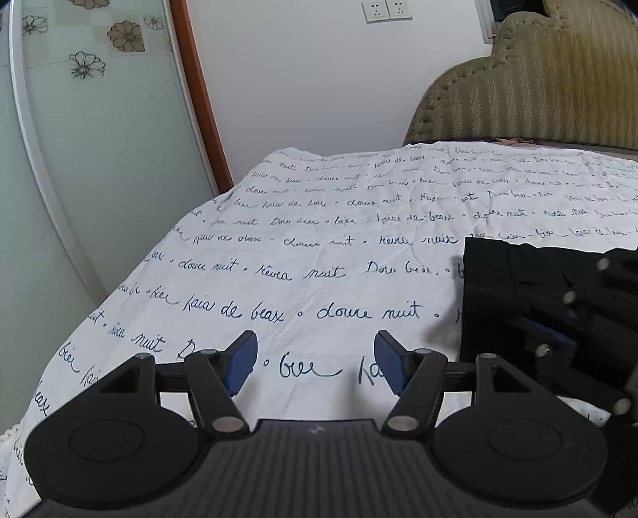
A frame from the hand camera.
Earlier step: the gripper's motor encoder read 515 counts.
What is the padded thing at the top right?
It is an upholstered headboard with a curved top edge.
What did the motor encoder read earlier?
515 counts
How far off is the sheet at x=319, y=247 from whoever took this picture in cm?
Roughly 38.4cm from the viewpoint.
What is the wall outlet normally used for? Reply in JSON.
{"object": "wall outlet", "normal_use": "supplying power to electrical devices"}
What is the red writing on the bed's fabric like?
The writing is dark, not red; it's cursive.
